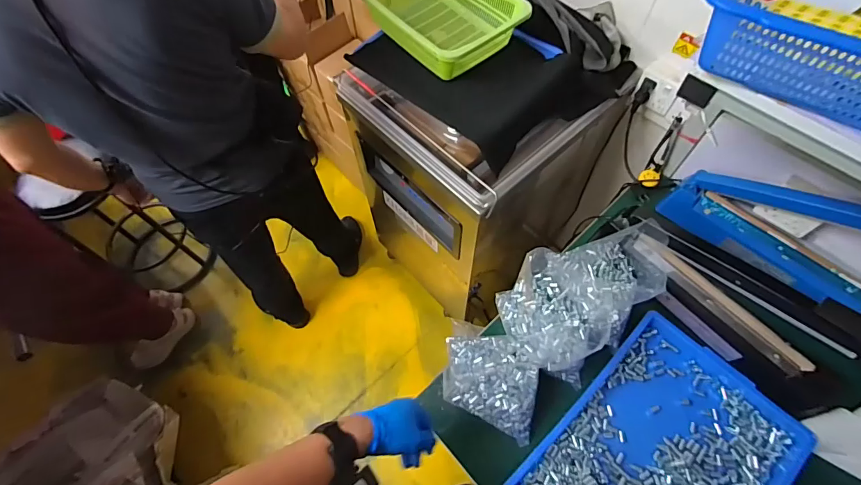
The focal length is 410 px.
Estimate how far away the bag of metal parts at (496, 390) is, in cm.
71.4
